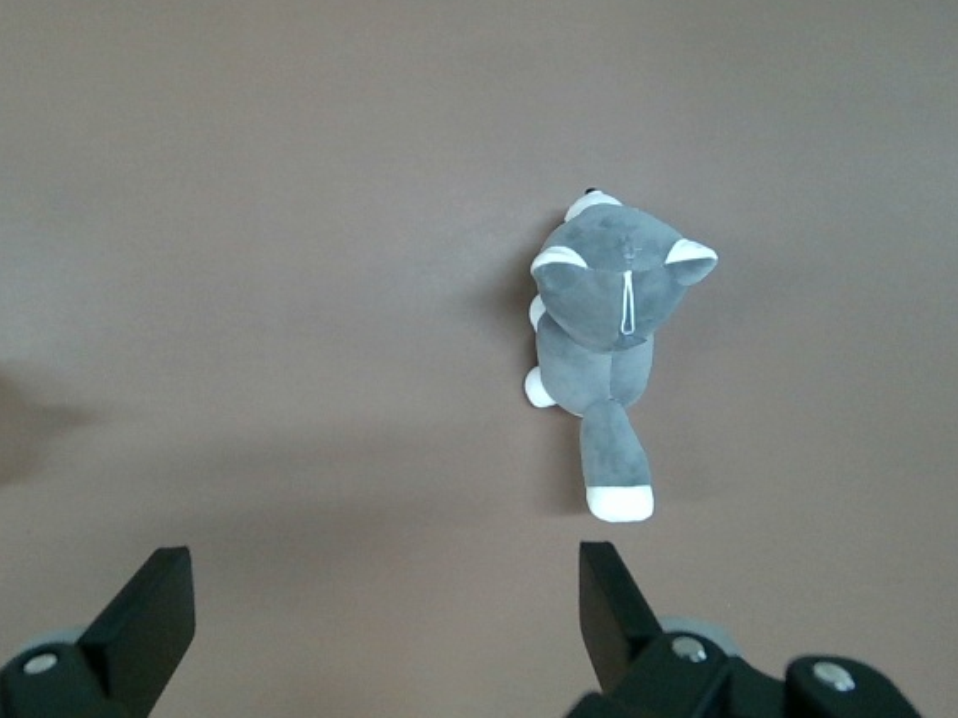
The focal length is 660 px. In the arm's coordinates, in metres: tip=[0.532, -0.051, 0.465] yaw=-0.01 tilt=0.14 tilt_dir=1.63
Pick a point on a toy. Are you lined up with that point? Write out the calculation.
Toy: pixel (612, 271)
Where the gripper would land: (419, 390)
Offset right in the picture ≈ 0.147 m
Offset up in the picture ≈ 0.098 m
Picture right, in the arm's axes = (cos(yaw), sin(yaw)) = (cos(-0.01), sin(-0.01)) = (1.000, -0.010)
Picture up, in the arm's axes = (-sin(yaw), cos(yaw)) = (0.010, 1.000)
Move = offset right × picture right + offset up × picture up = 0.147 × (1.000, -0.010) + 0.098 × (0.010, 1.000) = (0.148, 0.097) m
New position = tip + move = (0.532, -0.051) + (0.148, 0.097) = (0.680, 0.046) m
Length of the move = √(0.148² + 0.097²) = 0.177 m
Lined up (within 0.02 m)? 0.177 ≥ 0.02, so no
